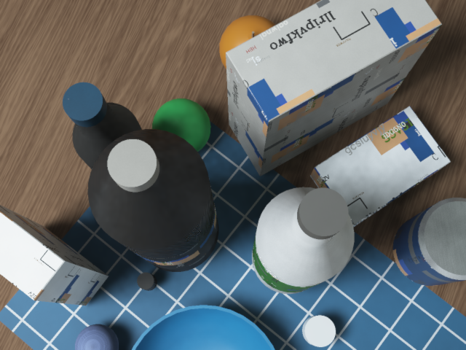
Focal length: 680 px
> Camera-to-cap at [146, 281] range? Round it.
68 centimeters.
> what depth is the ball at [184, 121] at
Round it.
68 centimeters.
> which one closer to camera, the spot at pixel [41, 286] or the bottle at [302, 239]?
The bottle at [302, 239].
